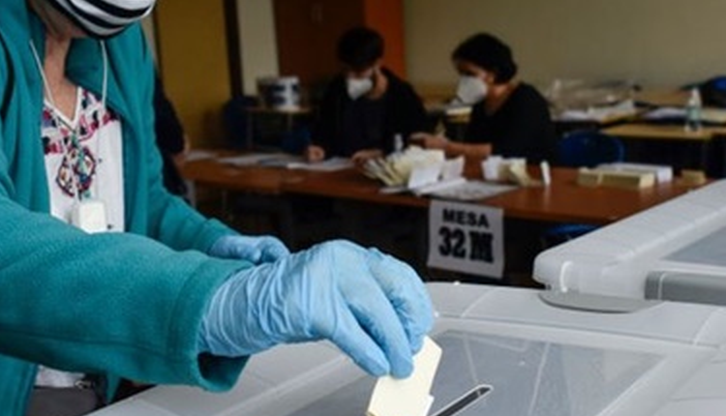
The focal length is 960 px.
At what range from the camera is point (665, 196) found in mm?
2994

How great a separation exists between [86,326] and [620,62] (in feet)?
19.7

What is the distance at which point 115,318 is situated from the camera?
23.7 inches

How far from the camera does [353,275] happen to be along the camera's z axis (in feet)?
2.03

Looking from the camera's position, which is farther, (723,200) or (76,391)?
(723,200)

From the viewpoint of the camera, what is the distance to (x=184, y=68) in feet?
22.9

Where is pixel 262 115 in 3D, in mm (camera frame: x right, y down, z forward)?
(-691, -640, 6615)

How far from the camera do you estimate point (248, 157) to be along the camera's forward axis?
4509mm

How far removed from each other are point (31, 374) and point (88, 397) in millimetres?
127

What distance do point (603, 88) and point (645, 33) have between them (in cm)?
44

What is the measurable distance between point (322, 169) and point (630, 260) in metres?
3.07

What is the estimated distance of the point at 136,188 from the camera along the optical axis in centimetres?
106

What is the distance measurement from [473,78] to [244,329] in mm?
3527

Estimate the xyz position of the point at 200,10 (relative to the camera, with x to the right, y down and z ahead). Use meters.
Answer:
(-1.19, -1.45, 7.04)

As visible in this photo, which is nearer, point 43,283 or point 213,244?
point 43,283

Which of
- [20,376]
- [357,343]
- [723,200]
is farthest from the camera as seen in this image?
[723,200]

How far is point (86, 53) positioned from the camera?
998 millimetres

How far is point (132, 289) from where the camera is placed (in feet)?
1.98

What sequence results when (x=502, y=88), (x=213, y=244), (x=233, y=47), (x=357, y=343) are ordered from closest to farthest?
(x=357, y=343) → (x=213, y=244) → (x=502, y=88) → (x=233, y=47)

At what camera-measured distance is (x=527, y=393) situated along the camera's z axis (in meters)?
0.69

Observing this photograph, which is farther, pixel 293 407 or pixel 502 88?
pixel 502 88

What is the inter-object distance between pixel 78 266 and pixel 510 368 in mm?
329

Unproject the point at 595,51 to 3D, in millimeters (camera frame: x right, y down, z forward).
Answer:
(1530, -1034, 6317)
